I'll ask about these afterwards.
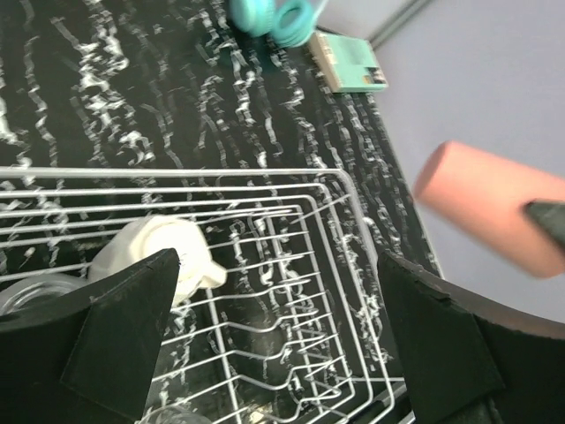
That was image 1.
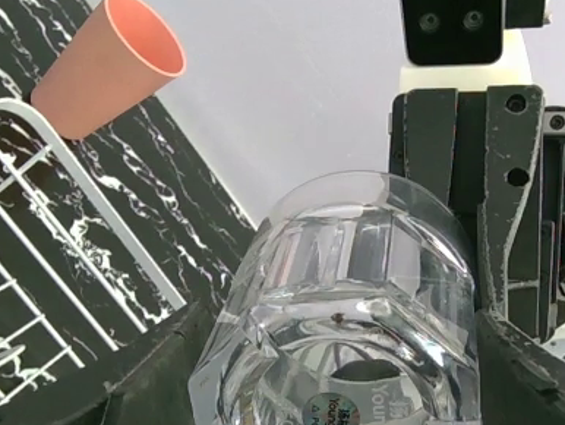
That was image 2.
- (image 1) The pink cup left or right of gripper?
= right
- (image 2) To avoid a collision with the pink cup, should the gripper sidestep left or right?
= right
